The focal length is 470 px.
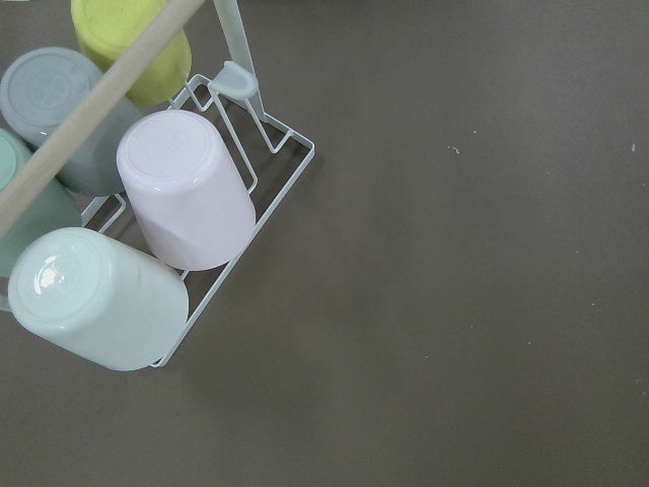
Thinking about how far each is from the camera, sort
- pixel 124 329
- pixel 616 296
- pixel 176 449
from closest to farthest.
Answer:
pixel 124 329 → pixel 176 449 → pixel 616 296

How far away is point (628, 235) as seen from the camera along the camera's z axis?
0.408m

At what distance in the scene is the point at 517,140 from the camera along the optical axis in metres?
0.428

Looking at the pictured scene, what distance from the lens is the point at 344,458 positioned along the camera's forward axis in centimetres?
36.0

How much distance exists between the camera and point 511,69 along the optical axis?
0.446 metres

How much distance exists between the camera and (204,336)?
38.0 cm

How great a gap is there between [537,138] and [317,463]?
0.337 metres

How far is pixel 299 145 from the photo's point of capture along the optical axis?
422 mm

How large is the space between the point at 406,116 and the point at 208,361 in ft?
0.902

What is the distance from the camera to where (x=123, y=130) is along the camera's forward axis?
0.292 metres

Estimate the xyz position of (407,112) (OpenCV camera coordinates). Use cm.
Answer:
(7.5, -12.3, 43.3)

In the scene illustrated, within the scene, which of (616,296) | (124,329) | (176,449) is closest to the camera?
(124,329)

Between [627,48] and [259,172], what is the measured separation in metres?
0.376

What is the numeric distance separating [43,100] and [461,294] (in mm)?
323

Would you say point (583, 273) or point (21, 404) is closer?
point (21, 404)

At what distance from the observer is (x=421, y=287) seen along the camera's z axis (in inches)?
15.49

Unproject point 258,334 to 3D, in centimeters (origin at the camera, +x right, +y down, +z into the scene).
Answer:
(-5.4, 7.1, 38.2)

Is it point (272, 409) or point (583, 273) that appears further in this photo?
point (583, 273)

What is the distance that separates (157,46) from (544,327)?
348mm

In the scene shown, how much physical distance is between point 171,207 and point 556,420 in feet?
1.079

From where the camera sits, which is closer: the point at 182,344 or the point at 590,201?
the point at 182,344

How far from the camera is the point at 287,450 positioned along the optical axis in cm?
36.0

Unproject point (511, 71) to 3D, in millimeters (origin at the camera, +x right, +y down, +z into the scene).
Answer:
(176, -165, 446)
